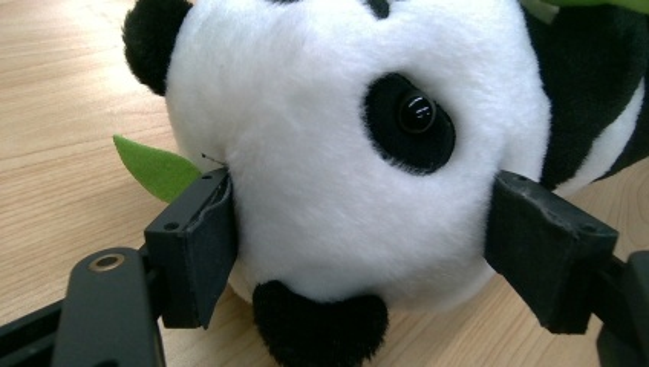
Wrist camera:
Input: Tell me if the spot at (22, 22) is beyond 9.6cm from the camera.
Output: yes
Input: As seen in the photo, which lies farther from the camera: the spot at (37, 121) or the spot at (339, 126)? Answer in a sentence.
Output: The spot at (37, 121) is farther.
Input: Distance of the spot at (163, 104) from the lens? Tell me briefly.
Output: About 18.4cm.
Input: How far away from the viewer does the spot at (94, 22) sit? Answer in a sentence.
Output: The depth is 21.3cm.
